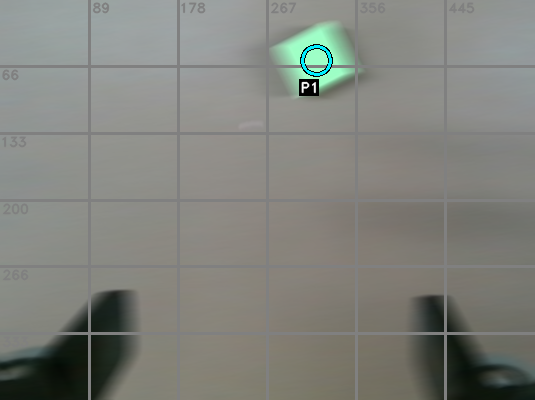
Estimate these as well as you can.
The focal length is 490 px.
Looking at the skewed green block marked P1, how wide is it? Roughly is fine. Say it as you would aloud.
Six centimetres.
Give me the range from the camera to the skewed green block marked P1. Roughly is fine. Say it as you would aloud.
Fifty-two centimetres.
